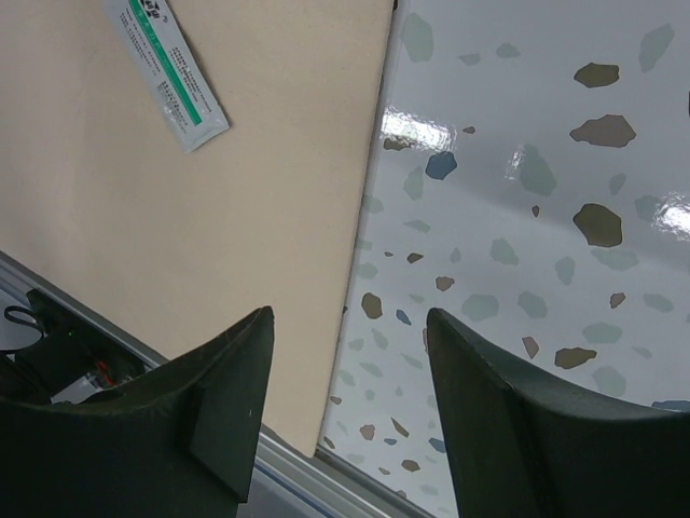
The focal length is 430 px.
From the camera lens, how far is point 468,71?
0.557ft

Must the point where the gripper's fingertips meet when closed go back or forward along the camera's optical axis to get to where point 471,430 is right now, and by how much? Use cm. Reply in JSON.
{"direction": "back", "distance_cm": 5.5}

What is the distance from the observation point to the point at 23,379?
1.437ft

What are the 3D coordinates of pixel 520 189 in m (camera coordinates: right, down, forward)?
(0.072, -0.033, 0.182)

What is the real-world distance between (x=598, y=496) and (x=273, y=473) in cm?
43.7

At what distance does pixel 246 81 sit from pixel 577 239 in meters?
0.179

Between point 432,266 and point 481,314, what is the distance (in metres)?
0.036

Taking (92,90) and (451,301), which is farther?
(92,90)

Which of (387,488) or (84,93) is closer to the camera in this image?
(84,93)

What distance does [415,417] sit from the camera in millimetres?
286

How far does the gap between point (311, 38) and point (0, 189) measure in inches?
16.64

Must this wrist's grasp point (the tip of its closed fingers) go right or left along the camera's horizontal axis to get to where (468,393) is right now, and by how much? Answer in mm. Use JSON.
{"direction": "right", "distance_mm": 28}

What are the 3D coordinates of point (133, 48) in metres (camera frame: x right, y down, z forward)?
(-0.127, -0.125, 0.242)

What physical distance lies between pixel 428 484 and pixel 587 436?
303 millimetres

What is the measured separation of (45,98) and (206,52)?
7.21 inches

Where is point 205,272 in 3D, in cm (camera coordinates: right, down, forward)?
(-11.3, 0.5, 32.1)

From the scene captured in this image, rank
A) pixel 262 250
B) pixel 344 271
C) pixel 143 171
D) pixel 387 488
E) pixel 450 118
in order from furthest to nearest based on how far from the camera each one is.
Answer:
pixel 387 488
pixel 143 171
pixel 262 250
pixel 344 271
pixel 450 118

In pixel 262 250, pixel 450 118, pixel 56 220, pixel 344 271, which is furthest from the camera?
pixel 56 220

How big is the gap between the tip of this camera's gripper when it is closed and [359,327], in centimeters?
12.4

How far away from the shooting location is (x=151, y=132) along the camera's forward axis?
0.276 metres

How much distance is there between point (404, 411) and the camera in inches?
11.37

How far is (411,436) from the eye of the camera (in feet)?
0.979

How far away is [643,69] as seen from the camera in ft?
0.468

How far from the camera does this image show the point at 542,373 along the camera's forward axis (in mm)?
87

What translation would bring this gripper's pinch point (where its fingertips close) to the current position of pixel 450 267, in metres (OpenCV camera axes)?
(0.051, -0.017, 0.068)

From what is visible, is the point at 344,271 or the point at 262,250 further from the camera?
the point at 262,250

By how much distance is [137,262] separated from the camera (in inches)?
14.38
